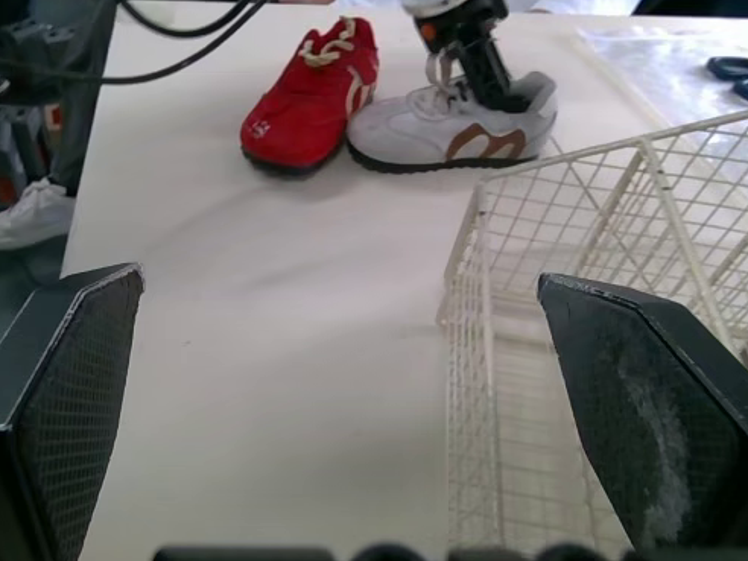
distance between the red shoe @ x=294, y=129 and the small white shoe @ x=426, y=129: 96 mm
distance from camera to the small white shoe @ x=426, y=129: 430 mm
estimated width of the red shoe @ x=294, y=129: 60 mm
